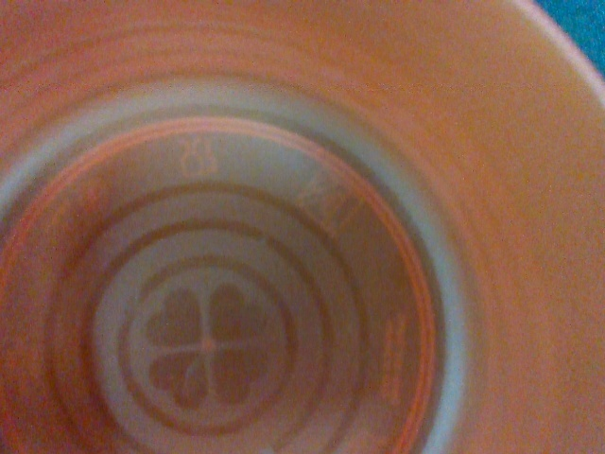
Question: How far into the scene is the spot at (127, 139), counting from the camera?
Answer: 10.4 centimetres.

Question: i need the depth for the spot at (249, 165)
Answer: 10.4 centimetres.

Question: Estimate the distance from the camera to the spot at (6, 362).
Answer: 10.6 centimetres.

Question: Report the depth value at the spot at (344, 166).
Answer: 10.4 centimetres.

